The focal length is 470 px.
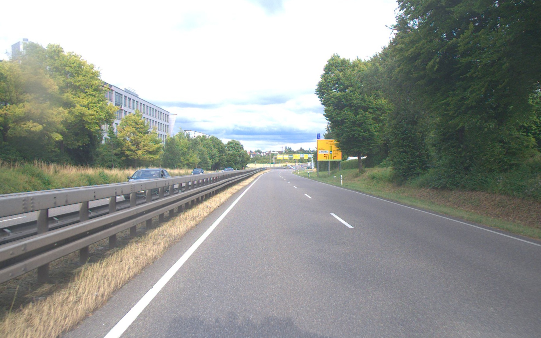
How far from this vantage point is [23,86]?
38892 mm

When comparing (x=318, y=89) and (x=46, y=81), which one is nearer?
(x=46, y=81)

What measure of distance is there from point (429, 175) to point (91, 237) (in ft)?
90.7

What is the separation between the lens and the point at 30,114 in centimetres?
3768

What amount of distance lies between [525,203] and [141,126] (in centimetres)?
6899

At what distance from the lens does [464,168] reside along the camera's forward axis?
1053 inches

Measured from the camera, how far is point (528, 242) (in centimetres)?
1007

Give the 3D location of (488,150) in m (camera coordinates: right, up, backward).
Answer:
(11.04, 0.90, -23.70)

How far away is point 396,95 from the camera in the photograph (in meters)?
34.8

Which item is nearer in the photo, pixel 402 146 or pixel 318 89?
pixel 402 146

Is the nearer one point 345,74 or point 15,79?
point 15,79

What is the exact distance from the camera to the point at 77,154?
60.3 metres

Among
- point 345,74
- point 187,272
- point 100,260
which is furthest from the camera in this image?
point 345,74

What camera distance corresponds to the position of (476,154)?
82.9 ft

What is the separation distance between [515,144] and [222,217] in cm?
1568

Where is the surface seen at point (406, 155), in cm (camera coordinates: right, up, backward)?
(988, 94, -3396)

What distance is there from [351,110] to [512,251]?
1722 inches

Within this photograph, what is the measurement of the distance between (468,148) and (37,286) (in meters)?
24.3

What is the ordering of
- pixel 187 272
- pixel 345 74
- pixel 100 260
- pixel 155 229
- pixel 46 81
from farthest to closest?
1. pixel 345 74
2. pixel 46 81
3. pixel 155 229
4. pixel 100 260
5. pixel 187 272

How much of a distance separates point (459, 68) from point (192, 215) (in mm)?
16477

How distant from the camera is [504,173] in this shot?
73.5ft

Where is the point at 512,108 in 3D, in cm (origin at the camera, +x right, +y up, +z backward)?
(1018, 244, -1965)

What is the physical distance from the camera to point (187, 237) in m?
10.4
